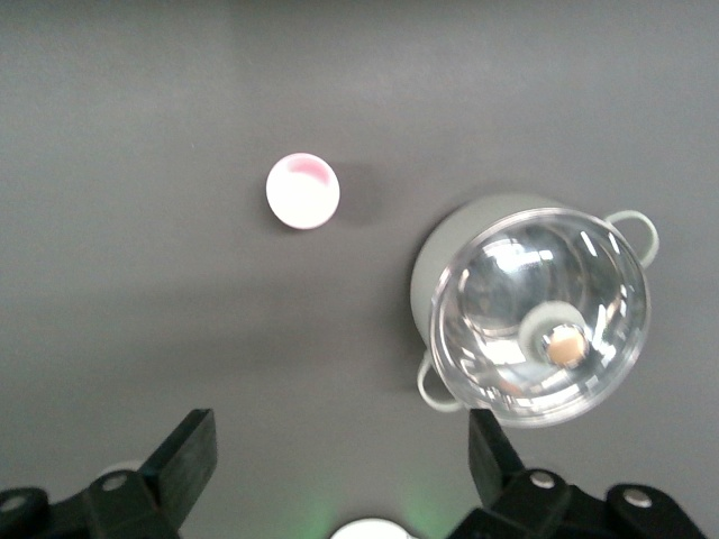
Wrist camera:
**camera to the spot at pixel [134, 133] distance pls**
The depth is 20.0 inches.

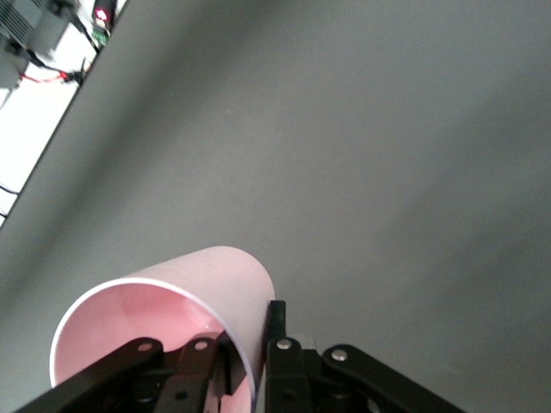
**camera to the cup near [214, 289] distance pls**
The depth is 5.1 inches.

